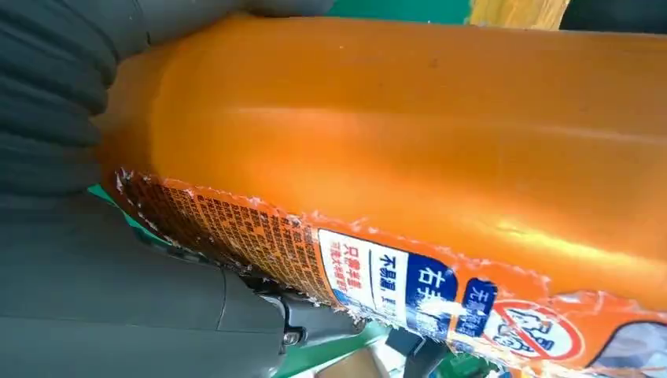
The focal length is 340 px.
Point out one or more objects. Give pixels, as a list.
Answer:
- round red prohibition sign (543, 334)
- orange bottle (409, 157)

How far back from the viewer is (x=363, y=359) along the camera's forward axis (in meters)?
0.762
